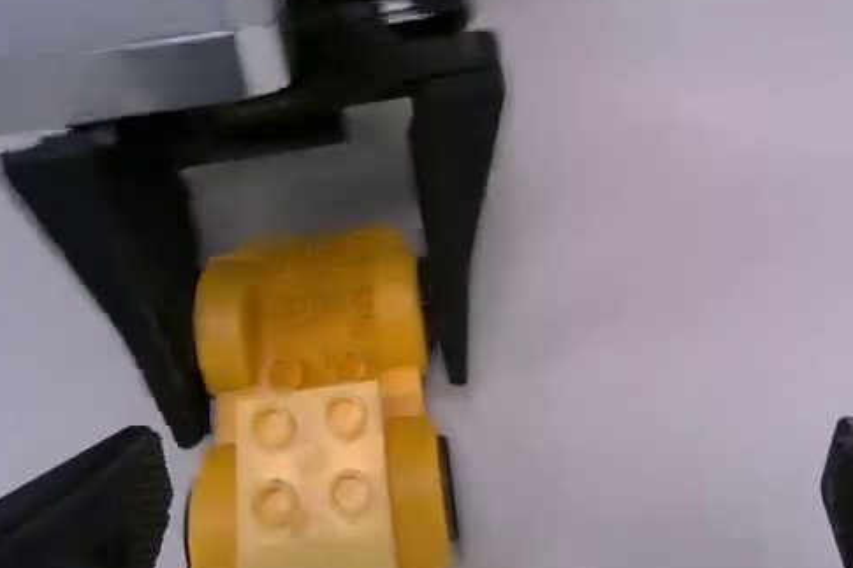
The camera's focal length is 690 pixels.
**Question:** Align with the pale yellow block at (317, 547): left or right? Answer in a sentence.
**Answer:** To bring the tool in line with the pale yellow block at (317, 547), nudge it left.

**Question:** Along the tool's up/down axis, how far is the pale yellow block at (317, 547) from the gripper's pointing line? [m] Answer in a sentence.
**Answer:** Relative to where the jaws point in the wrist view, the pale yellow block at (317, 547) is 0.05 m down.

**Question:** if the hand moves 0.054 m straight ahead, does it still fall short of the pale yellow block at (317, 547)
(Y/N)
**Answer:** N

